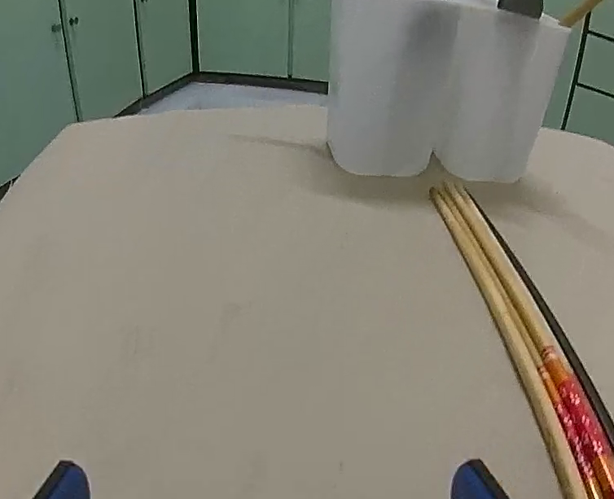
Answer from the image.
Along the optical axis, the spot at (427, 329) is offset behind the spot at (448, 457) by 53 millimeters.
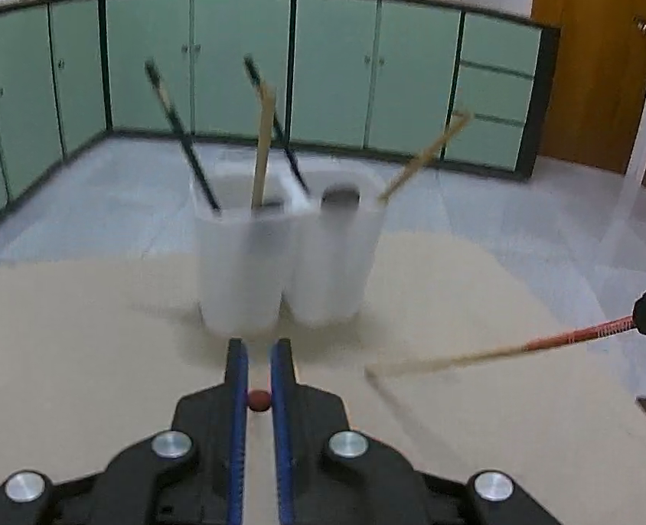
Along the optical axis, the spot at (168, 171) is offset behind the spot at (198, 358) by 1553 millimeters.
